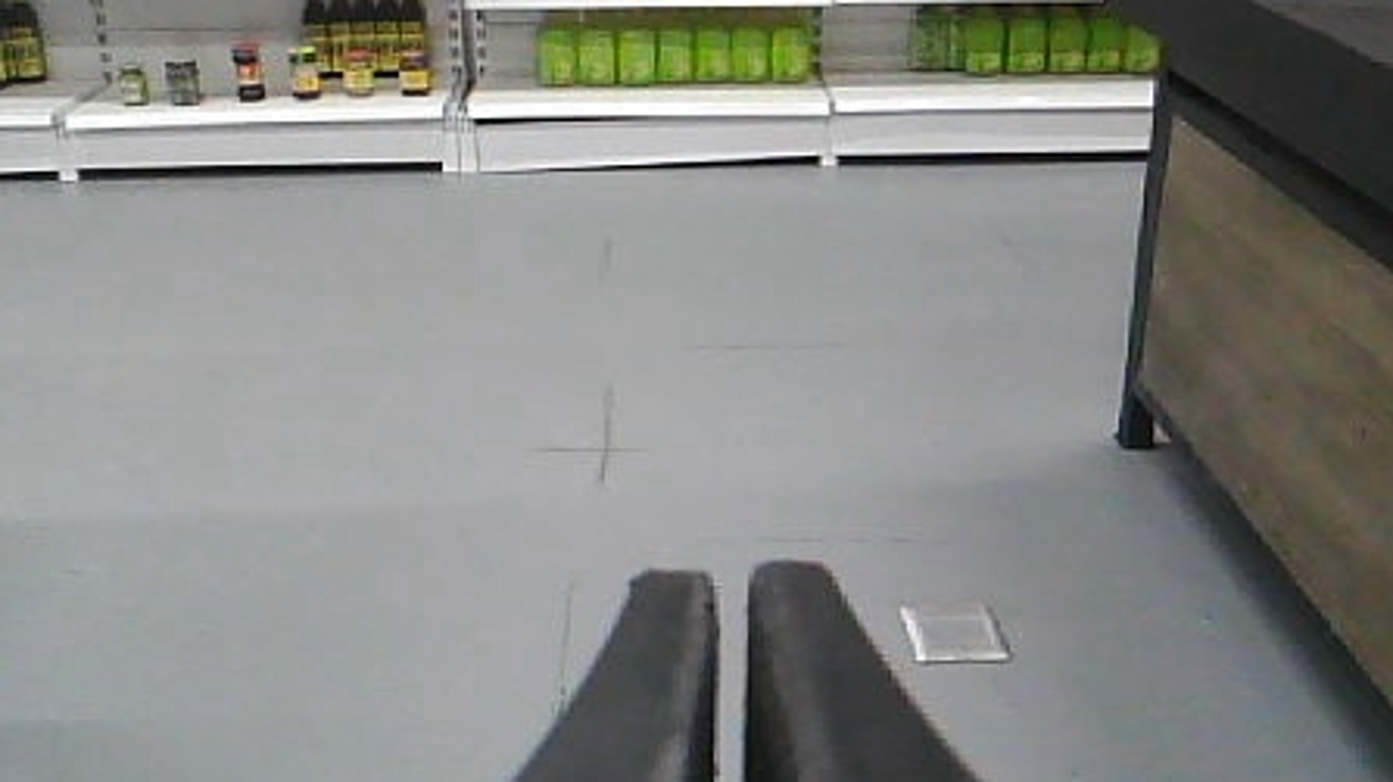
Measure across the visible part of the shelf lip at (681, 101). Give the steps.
Actual size ~ 87.6 cm
Edge pixels: (468, 103), (827, 100)
Size in the image = sqrt((827 - 468)**2 + (103 - 100)**2) = 359 px
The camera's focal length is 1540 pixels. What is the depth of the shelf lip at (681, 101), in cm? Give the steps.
Depth = focal length * actual size / size in the image = 1540 * 87.6 / 359 = 375.8 cm
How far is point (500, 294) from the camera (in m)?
2.974
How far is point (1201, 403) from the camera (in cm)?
200.4
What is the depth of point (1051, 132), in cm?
378.6
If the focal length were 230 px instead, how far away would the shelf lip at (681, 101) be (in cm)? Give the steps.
Depth = focal length * actual size / size in the image = 230 * 87.6 / 359 = 56.1 cm
